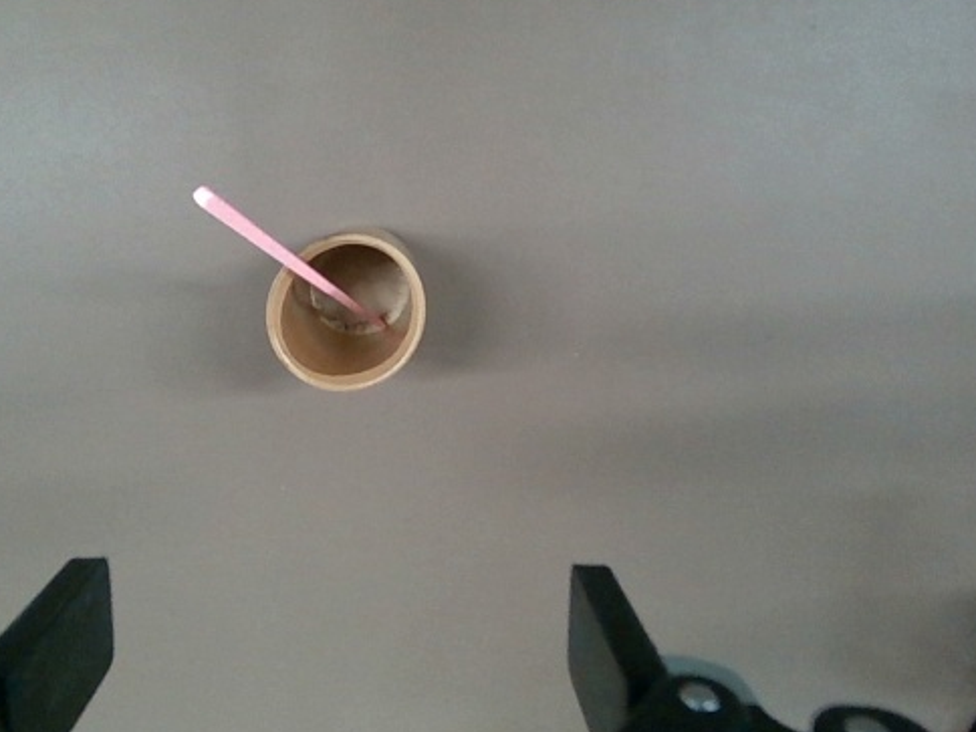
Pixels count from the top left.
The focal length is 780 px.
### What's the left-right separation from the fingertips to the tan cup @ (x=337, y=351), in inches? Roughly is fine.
Left by 1 in

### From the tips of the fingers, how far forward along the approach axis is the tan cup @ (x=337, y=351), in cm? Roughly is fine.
30 cm

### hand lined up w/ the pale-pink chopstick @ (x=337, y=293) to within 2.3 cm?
No

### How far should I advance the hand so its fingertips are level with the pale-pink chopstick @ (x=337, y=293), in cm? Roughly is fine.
27 cm

